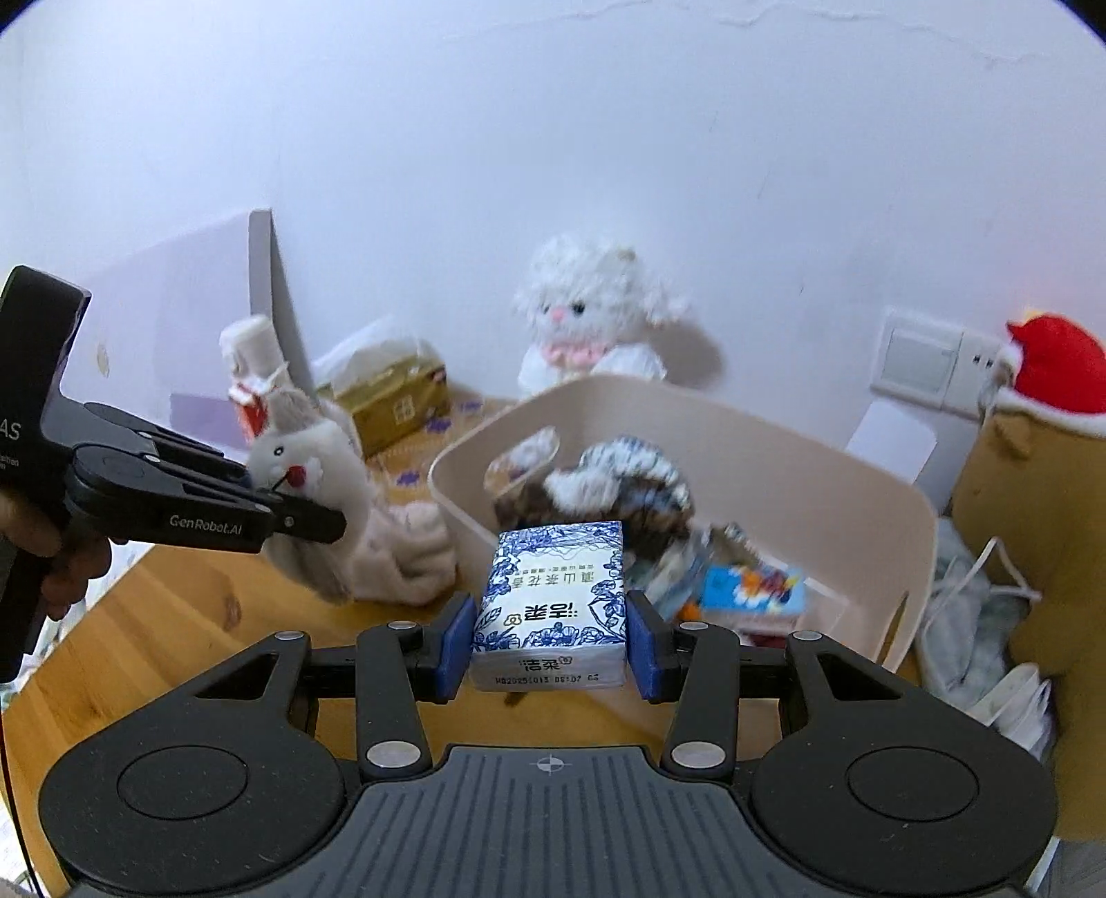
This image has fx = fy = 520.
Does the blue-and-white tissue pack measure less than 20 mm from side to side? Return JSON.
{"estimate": false}

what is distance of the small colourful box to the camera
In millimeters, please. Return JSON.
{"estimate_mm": 287}

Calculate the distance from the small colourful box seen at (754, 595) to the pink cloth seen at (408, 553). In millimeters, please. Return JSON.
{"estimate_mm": 251}

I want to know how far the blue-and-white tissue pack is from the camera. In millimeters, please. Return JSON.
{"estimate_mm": 134}

